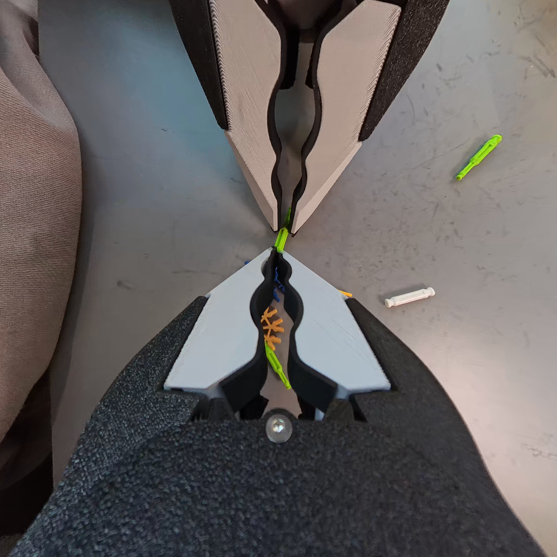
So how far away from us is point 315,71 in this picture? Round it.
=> 9 cm
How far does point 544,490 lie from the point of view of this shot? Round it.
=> 18 cm
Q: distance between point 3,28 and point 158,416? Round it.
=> 24 cm
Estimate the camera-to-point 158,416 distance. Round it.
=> 6 cm
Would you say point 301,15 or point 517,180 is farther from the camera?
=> point 517,180
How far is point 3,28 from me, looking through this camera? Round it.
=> 14 cm
